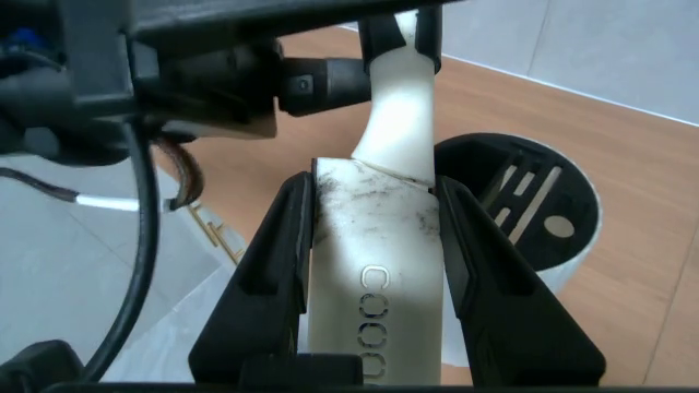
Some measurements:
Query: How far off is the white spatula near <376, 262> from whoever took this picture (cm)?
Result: 11.9
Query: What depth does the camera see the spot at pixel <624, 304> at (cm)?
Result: 39.4
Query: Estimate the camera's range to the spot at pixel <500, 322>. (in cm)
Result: 7.5
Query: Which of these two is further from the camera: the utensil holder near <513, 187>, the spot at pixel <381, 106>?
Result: utensil holder near <513, 187>
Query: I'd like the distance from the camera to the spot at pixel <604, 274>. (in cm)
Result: 42.0
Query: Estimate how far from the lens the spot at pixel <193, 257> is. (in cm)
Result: 125.8
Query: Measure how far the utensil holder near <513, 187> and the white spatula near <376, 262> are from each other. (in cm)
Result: 20.8
